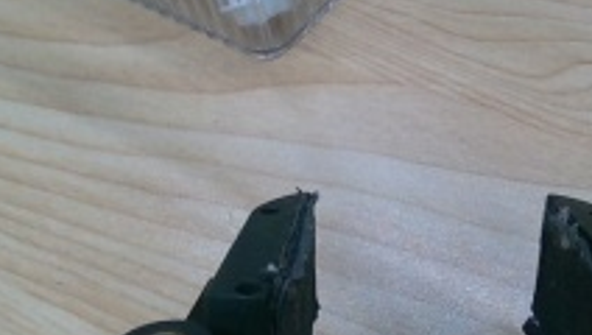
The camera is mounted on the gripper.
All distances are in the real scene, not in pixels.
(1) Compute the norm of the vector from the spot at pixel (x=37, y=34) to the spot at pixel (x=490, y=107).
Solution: 12.9 centimeters.
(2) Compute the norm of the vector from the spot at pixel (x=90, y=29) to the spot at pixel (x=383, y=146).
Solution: 9.4 centimeters.
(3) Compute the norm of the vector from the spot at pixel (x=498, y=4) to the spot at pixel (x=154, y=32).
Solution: 9.6 centimeters.
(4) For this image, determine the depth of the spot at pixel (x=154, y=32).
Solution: 18.0 centimeters.
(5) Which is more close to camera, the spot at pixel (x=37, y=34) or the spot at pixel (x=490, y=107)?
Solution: The spot at pixel (x=490, y=107).
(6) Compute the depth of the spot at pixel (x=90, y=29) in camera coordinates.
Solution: 18.5 centimeters.
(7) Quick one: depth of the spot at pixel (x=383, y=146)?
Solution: 14.5 centimeters.
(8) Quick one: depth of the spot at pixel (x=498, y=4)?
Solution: 16.5 centimeters.
